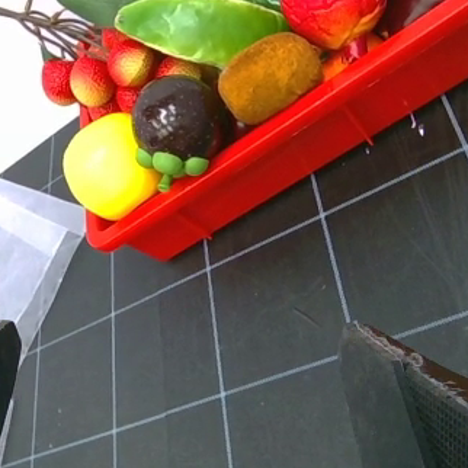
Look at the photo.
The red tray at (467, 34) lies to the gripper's right.
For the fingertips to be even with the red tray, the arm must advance 24.6 centimeters.
